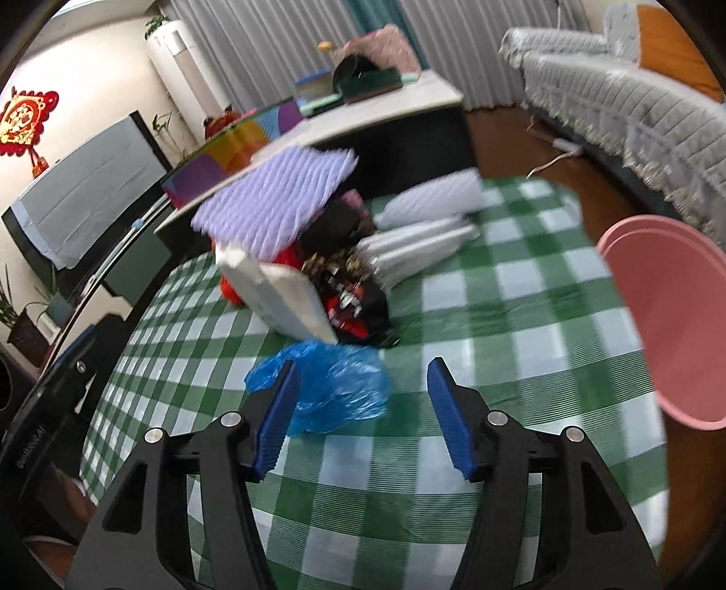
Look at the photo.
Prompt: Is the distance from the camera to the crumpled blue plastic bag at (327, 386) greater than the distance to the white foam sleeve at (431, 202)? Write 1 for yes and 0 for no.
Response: 0

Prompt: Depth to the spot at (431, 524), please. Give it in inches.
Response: 3.9

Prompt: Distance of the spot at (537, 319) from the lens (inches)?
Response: 5.9

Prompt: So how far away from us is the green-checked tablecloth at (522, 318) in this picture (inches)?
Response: 6.1

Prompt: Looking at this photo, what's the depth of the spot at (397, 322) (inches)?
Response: 7.7

